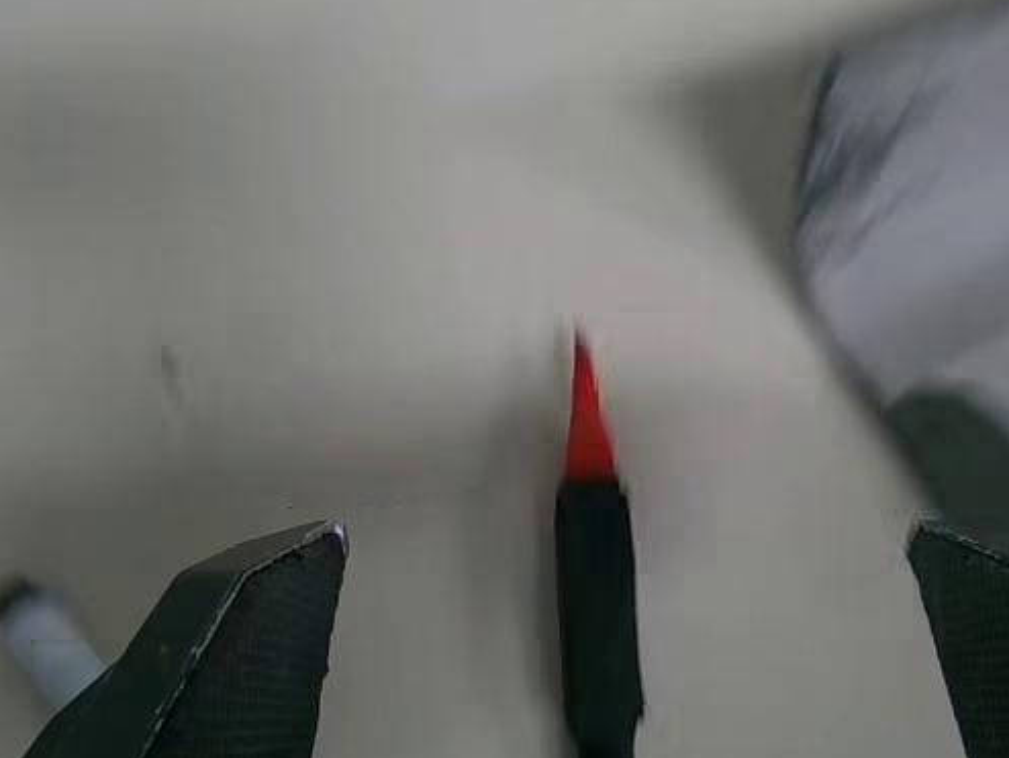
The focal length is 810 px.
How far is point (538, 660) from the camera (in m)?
0.146
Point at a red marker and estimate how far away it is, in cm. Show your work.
Position in the image: (591, 517)
Edge pixels: (563, 653), (636, 649)
Apparent size = sqrt((636 - 563)^2 + (653 - 649)^2) = 73 px
Real size: about 1.3 cm
Distance from the camera = focal length * real size / apparent size = 810 * 1.3 / 73 = 14.4 cm
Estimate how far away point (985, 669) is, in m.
0.084
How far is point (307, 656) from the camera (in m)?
0.089
